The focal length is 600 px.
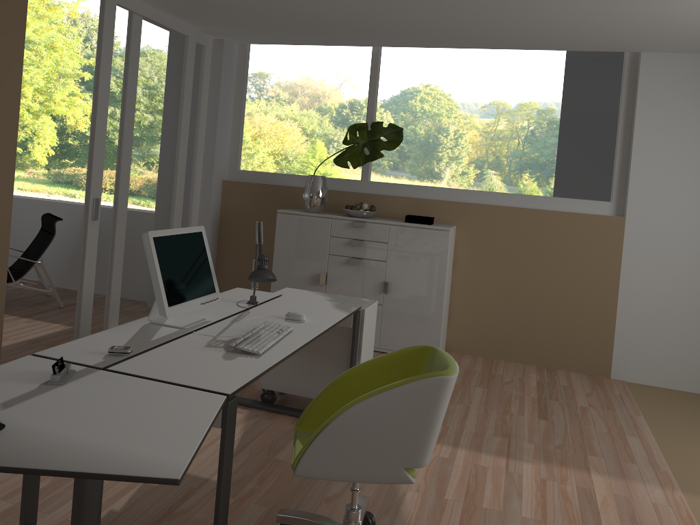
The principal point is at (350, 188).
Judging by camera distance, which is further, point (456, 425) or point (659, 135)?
point (659, 135)

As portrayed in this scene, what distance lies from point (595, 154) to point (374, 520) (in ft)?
11.8

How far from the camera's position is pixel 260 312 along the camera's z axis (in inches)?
123

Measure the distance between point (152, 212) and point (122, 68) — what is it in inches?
47.1

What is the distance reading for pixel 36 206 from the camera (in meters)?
6.49

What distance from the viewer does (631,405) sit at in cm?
424

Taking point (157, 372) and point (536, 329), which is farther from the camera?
point (536, 329)

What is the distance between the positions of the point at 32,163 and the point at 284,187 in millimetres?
8718

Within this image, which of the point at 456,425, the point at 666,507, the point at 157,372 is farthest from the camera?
the point at 456,425

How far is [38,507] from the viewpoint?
2423 millimetres

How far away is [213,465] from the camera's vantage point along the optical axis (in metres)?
2.89

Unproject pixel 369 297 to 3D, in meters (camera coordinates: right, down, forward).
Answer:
(0.16, 0.91, 5.04)

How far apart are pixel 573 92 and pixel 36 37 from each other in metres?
11.0

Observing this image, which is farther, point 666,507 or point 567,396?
point 567,396

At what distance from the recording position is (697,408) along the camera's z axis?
4317mm

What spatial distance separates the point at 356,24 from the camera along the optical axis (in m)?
4.71

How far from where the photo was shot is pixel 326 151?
18.6 feet

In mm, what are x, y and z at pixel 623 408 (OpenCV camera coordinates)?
(1897, 1527, 4169)

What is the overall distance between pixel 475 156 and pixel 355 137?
41.9 inches

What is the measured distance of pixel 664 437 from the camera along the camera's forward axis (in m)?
3.73

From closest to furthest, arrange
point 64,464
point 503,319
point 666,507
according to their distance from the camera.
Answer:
point 64,464 < point 666,507 < point 503,319

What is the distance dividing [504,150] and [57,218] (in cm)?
409

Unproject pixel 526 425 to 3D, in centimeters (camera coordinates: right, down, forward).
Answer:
(109, 147, 371)
